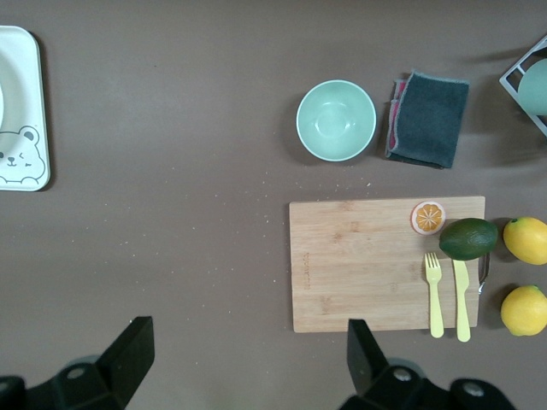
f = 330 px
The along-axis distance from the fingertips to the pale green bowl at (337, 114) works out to 386mm.
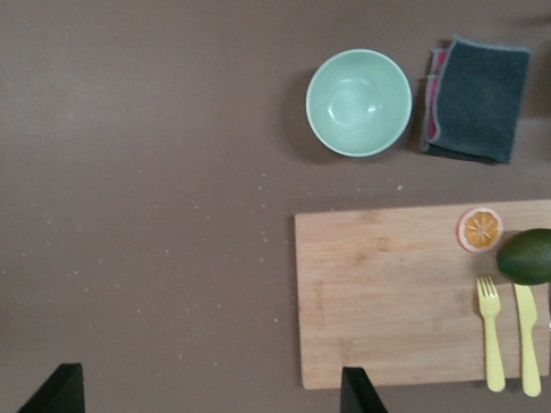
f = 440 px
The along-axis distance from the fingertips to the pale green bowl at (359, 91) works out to 387mm.
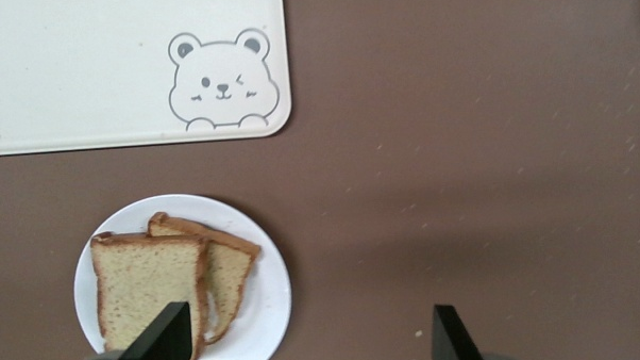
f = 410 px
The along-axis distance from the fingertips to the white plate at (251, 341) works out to 273mm.
